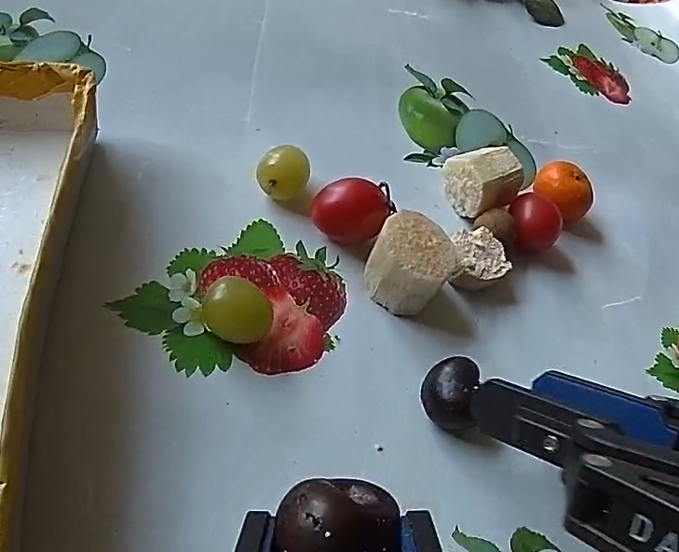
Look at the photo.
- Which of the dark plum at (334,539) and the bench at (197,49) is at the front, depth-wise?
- The dark plum.
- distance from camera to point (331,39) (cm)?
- 33.1 cm.
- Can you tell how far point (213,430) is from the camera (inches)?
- 7.5 in.
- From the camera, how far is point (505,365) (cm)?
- 24.4 cm.
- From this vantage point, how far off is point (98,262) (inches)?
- 8.6 in.
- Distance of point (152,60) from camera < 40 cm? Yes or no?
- Yes.
